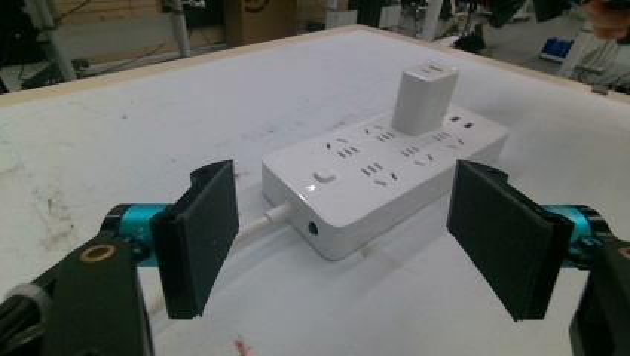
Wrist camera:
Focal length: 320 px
[request] Give the depth of the spot at (64, 67) relative to the camera. [cm] Roughly is fine. Format: JSON
[reply] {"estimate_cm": 150}
[request] If you stretched a string from the spot at (232, 273) straight to the spot at (370, 238), how long would it be in cm? Roughly is fine. Format: JSON
[reply] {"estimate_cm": 9}
[request] Along the camera's optical axis, how much farther is the spot at (64, 143) than the spot at (232, 273) in cm? Roughly is fine. Format: JSON
[reply] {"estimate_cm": 9}
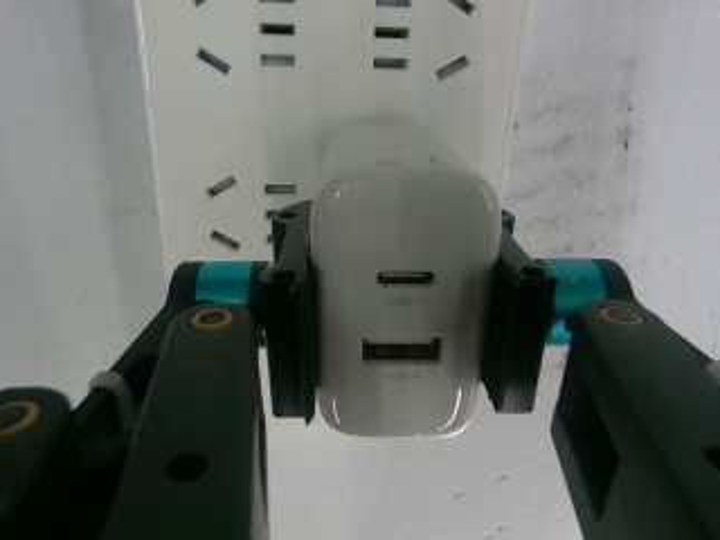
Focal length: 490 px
[request] Give the depth of the spot at (536, 93) relative to the camera. [cm] Roughly is fine. Format: JSON
[reply] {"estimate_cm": 14}
[request] If you stretched a string from the spot at (430, 379) straight to the spot at (487, 277), how long would it be in cm? Roughly is fine. Format: JSON
[reply] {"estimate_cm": 2}
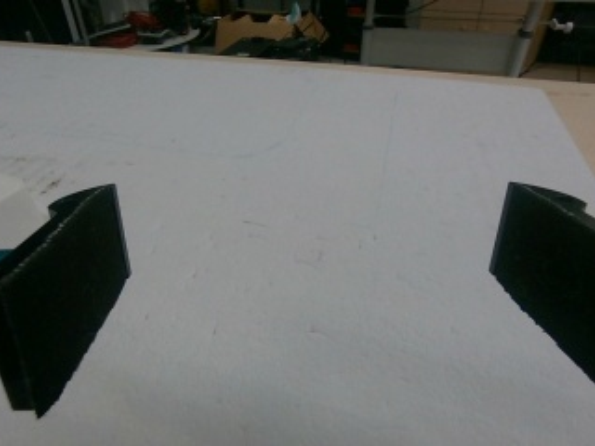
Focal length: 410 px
[request] Give the depth of the spot at (181, 140) relative to the camera. [cm] Roughly is fine. Format: JSON
[reply] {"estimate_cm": 29}
[request] If you stretched a string from the spot at (151, 407) straight to the spot at (370, 30), how long would it be in cm? Roughly is fine. Format: JSON
[reply] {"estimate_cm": 186}
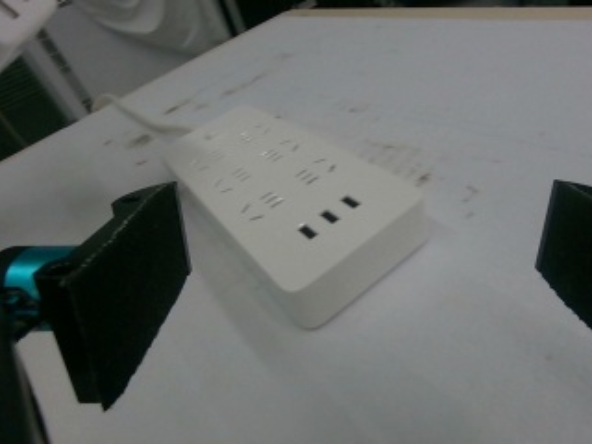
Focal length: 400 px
[request] Give the depth of the spot at (578, 328) relative to the camera. [cm] Roughly is fine. Format: JSON
[reply] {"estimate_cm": 15}
[request] If you stretched a string from the spot at (557, 420) straight to the spot at (345, 63), how long would it be in cm? Roughly is fine. Format: JSON
[reply] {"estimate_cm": 39}
